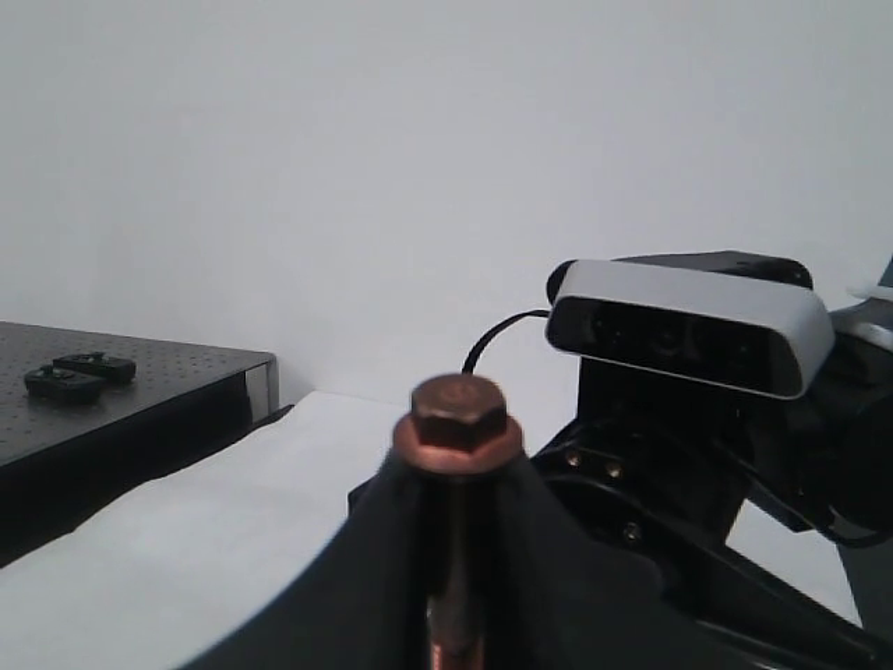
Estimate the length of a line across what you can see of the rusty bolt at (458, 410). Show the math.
Actual size ≈ 1.4 cm
Opposite edges: (458, 374), (458, 473)
Size in pixels = 473 − 374 = 99 px
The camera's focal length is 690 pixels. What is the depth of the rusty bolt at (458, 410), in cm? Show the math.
Depth = focal length × actual size / size in pixels = 690 × 1.4 / 99 = 9.8 cm
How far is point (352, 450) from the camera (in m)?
0.746
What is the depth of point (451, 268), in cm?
81.7
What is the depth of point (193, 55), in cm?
86.6
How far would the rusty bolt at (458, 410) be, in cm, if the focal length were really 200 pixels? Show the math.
Depth = focal length × actual size / size in pixels = 200 × 1.4 / 99 = 2.8 cm
